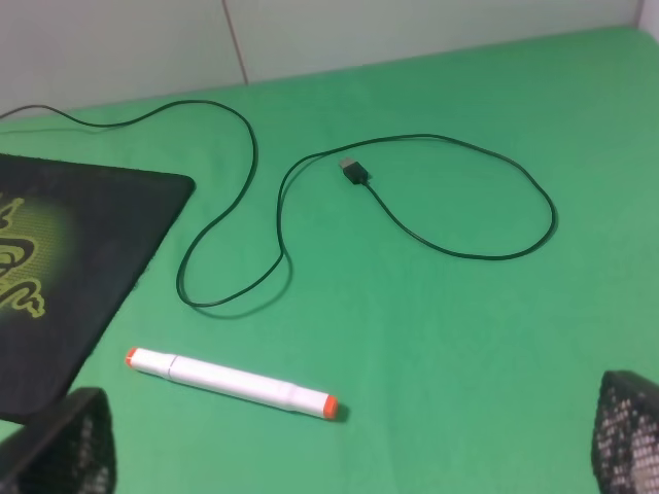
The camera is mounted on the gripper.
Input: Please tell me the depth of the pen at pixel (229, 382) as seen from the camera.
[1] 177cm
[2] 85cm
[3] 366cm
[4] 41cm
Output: [4] 41cm
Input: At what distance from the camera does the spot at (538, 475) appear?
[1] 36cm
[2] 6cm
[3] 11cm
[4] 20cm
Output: [1] 36cm
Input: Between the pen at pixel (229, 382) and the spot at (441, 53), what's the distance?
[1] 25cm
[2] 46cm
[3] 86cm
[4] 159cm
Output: [2] 46cm
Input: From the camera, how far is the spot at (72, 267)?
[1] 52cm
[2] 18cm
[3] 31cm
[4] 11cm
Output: [1] 52cm
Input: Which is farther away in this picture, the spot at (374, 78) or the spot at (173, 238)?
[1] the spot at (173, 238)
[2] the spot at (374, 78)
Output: [2] the spot at (374, 78)
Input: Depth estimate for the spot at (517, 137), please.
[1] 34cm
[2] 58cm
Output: [2] 58cm
